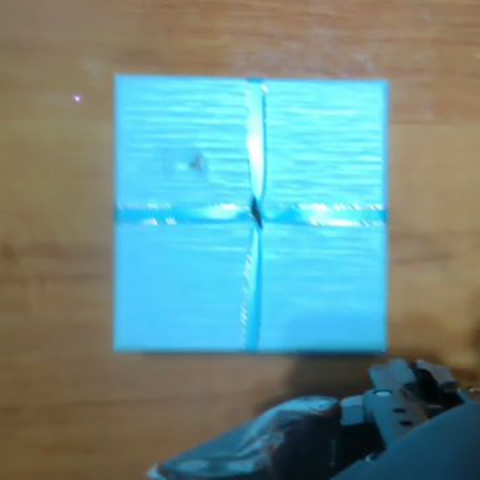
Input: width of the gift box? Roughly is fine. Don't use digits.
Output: fifteen centimetres
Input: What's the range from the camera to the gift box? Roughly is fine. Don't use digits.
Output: thirty-three centimetres
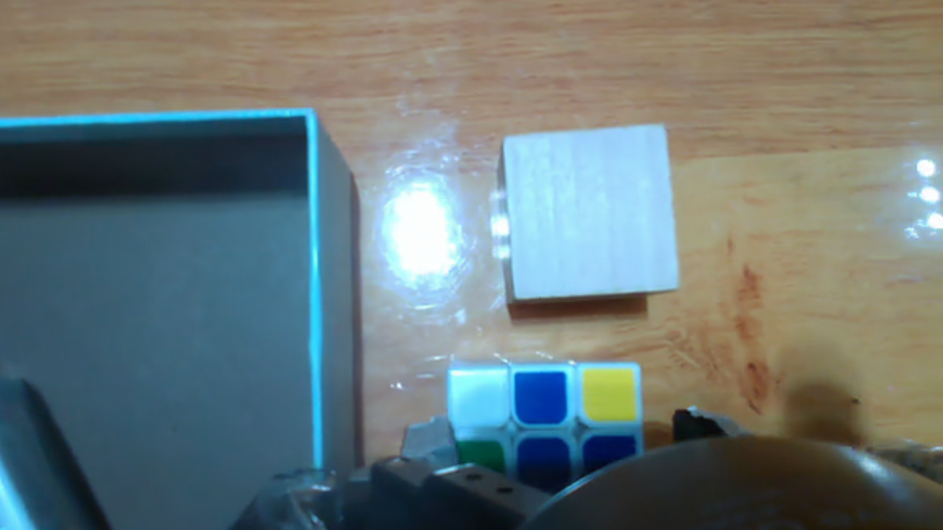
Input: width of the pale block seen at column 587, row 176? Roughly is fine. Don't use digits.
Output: five centimetres
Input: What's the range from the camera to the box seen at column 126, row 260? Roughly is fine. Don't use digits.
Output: twenty-seven centimetres
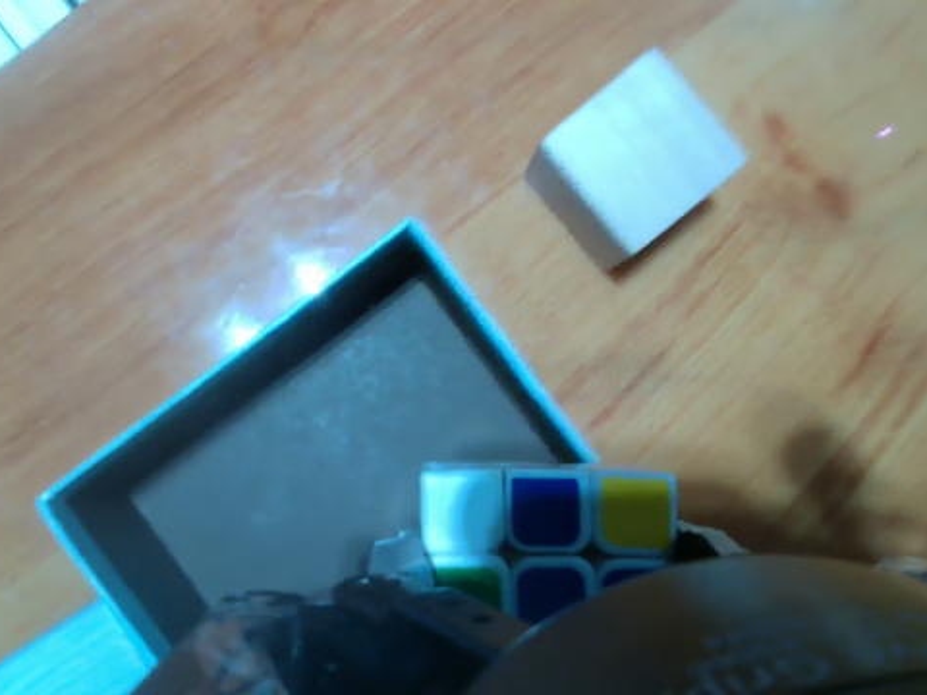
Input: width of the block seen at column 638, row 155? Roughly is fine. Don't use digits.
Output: six centimetres
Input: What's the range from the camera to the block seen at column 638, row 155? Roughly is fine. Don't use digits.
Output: twenty-nine centimetres
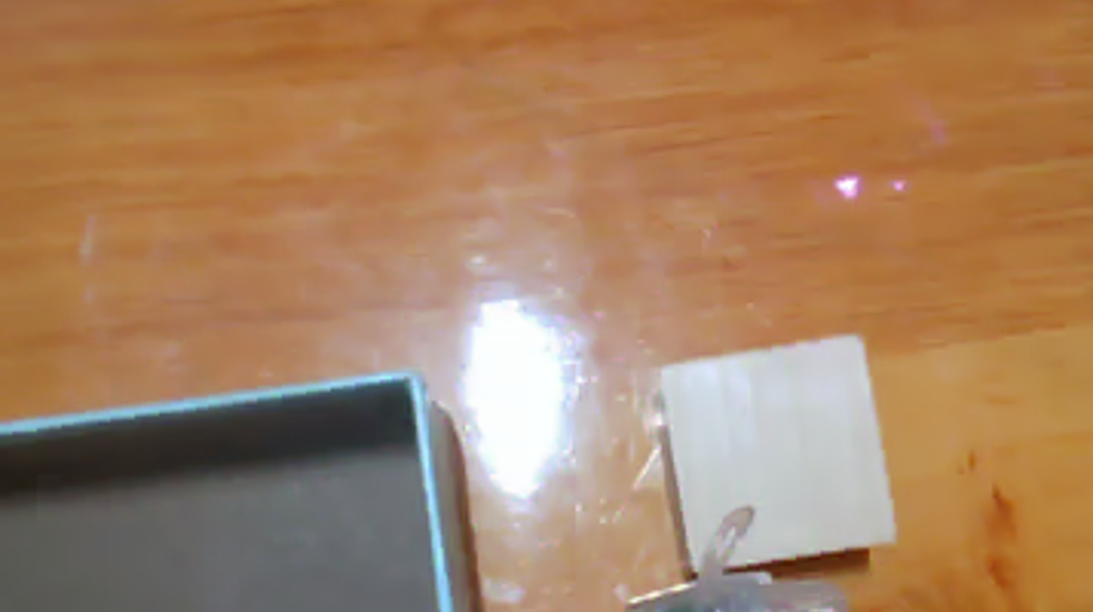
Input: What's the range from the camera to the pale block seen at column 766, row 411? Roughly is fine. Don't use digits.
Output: thirty-two centimetres
